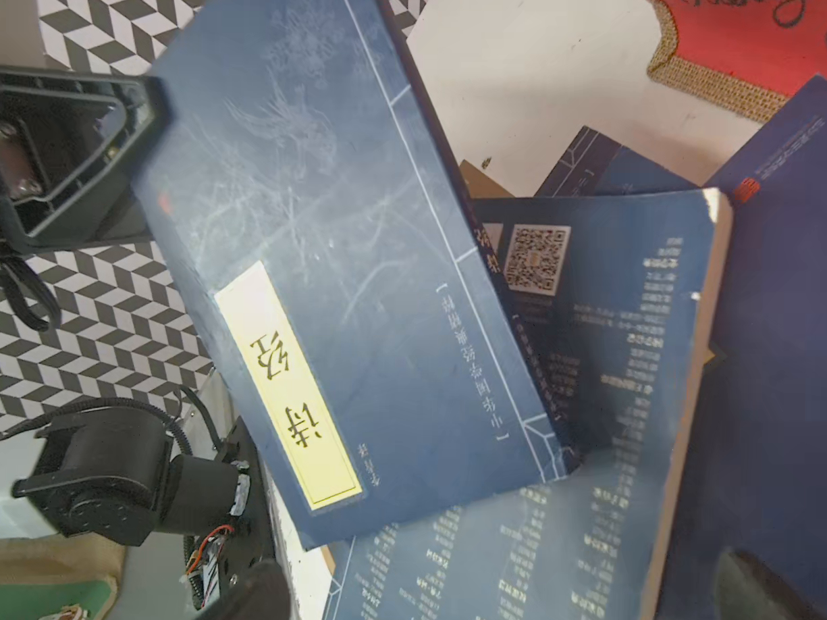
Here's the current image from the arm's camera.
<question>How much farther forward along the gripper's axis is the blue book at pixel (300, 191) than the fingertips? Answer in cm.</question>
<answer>8.7</answer>
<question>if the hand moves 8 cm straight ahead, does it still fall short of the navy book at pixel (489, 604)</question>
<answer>No</answer>
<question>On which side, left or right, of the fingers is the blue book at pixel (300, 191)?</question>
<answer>left</answer>
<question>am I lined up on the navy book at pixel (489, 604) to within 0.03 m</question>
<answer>No</answer>
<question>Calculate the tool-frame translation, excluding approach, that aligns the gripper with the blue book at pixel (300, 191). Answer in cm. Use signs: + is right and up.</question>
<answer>-5.3, 5.6</answer>
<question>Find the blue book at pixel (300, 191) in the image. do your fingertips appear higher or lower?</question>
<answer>Lower</answer>
